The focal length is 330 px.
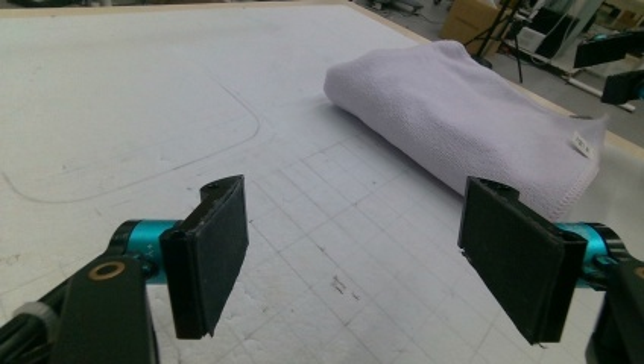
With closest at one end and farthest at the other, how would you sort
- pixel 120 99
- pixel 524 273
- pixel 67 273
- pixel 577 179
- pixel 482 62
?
1. pixel 524 273
2. pixel 67 273
3. pixel 577 179
4. pixel 120 99
5. pixel 482 62

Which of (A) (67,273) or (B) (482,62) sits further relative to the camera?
(B) (482,62)

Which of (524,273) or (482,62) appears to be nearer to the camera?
(524,273)

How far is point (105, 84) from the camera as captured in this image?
235 mm

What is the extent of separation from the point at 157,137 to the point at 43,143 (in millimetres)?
58

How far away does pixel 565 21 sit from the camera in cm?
264.3

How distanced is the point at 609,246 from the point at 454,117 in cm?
17.5

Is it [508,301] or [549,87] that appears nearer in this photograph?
[508,301]

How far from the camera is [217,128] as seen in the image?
22.7cm

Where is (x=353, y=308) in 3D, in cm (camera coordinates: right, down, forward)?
(1.4, 5.9, 15.3)

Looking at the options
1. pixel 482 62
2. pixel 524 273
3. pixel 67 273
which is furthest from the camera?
pixel 482 62

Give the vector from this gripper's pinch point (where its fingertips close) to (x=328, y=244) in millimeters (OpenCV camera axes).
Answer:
(-6, 26, 63)

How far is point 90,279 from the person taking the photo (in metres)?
0.06

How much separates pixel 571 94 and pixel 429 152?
2.94 m

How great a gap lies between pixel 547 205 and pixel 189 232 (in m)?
0.20

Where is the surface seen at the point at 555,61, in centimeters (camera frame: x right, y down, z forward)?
(195.9, -101.7, 275.2)

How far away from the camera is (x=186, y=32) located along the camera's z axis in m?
0.33

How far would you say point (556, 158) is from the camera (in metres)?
0.22

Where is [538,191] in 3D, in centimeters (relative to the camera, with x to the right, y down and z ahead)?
(12.8, 0.6, 19.4)

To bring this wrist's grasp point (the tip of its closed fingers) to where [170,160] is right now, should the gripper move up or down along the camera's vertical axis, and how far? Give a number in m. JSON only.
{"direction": "up", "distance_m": 0.021}

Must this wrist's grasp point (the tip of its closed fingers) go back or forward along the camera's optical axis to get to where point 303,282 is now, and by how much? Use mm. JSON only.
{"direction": "forward", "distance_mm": 43}

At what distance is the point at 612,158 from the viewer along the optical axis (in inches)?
13.29

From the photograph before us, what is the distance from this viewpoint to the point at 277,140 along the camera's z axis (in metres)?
0.23

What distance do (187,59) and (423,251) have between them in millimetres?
249

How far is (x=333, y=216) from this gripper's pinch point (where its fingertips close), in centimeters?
8.0

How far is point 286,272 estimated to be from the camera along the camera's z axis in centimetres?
15.9

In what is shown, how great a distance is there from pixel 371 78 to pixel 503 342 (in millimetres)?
186
